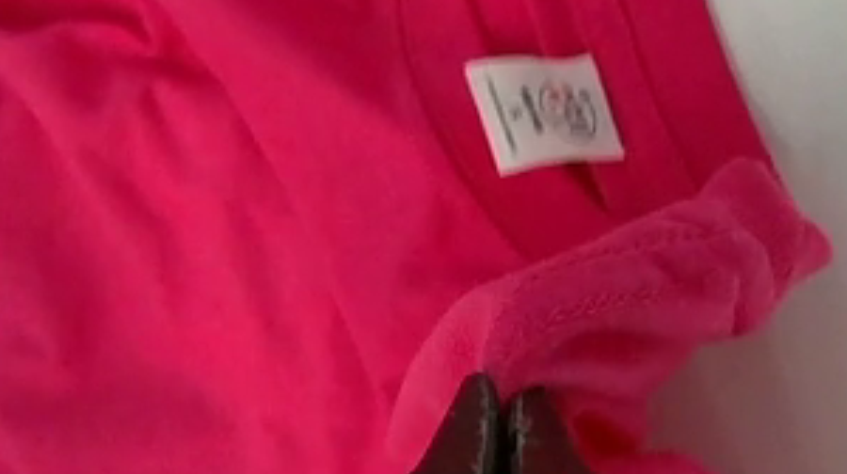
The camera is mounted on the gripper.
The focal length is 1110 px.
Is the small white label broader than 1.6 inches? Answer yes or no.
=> no
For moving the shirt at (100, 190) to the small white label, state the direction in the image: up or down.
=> up
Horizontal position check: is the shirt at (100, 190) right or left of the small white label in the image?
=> left
